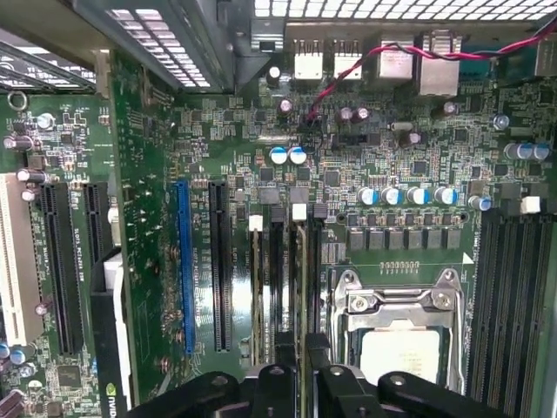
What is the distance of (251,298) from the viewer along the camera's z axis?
18.5cm

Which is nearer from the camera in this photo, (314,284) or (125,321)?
(125,321)

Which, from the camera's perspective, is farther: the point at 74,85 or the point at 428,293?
the point at 428,293

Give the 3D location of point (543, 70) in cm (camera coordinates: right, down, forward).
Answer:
(11.7, -6.3, 15.0)

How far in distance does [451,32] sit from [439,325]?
0.472 ft

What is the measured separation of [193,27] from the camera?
8.7 centimetres

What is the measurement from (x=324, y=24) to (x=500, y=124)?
109mm

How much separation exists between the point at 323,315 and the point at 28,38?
168 millimetres

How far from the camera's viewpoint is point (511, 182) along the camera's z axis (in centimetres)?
18.2

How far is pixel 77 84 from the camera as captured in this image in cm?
15.1

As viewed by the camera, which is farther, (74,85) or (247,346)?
(247,346)

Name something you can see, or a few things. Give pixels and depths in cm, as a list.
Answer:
- stick [298,278]: 18.3 cm
- white end clip [298,212]: 16.1 cm
- processor [399,353]: 18.7 cm

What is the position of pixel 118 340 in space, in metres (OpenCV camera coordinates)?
(-0.053, 0.042, 0.114)

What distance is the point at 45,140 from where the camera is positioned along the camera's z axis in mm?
170

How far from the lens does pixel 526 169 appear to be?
0.182 metres

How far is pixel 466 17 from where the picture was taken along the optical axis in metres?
0.131

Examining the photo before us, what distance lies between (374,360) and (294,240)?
0.080 m

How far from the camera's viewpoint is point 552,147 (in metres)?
0.181
